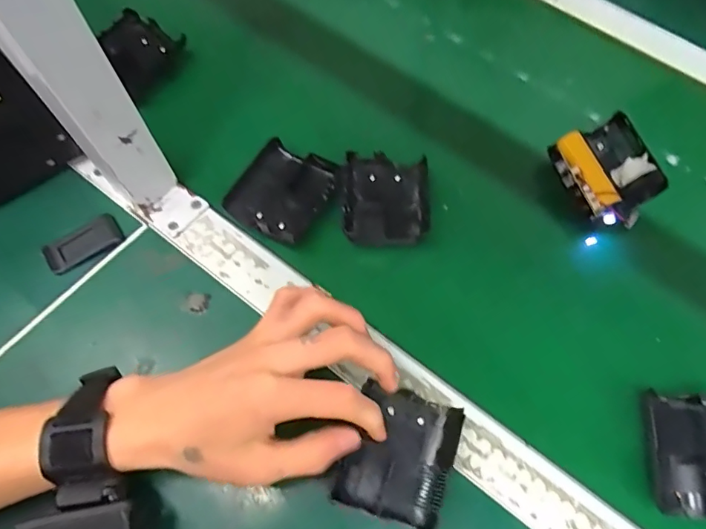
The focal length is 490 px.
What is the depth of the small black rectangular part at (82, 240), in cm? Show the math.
Endpoints: (46, 262), (118, 225)
Real span ~ 6.3 cm
Span in the image = sqrt((118 - 46)**2 + (262 - 225)**2) = 81 px
Distance from the camera = focal length * real span / span in the image = 490 * 6.3 / 81 = 38.1 cm
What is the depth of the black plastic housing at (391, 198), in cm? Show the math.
Endpoints: (381, 151), (381, 246)
Real span ~ 7.8 cm
Span in the image = 246 - 151 = 95 px
Distance from the camera = focal length * real span / span in the image = 490 * 7.8 / 95 = 40.2 cm
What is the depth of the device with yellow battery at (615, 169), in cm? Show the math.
Endpoints: (568, 132), (630, 228)
Real span ~ 9.7 cm
Span in the image = sqrt((630 - 568)**2 + (228 - 132)**2) = 114 px
Distance from the camera = focal length * real span / span in the image = 490 * 9.7 / 114 = 41.7 cm
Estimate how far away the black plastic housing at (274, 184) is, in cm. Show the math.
Endpoints: (311, 153), (256, 231)
Real span ~ 7.8 cm
Span in the image = sqrt((311 - 256)**2 + (231 - 153)**2) = 95 px
Distance from the camera = focal length * real span / span in the image = 490 * 7.8 / 95 = 40.2 cm
